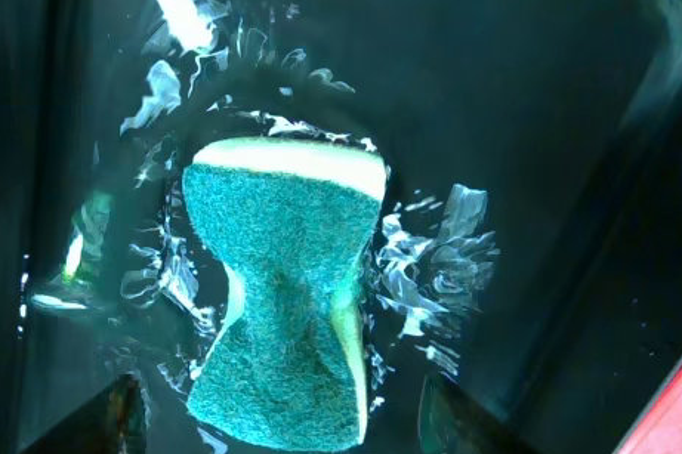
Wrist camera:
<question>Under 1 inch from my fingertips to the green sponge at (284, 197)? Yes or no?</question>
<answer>No</answer>
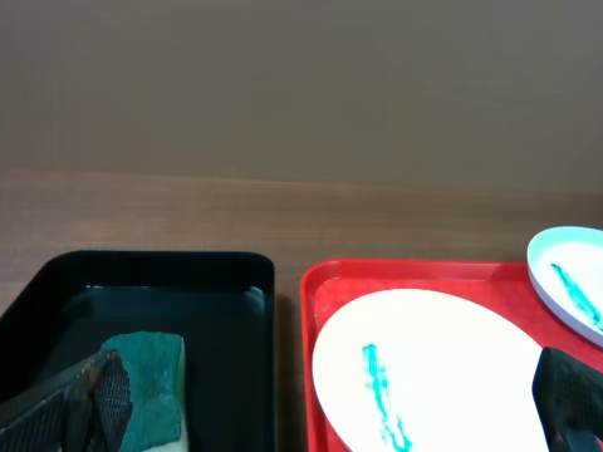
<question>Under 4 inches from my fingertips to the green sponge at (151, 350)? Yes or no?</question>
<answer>No</answer>
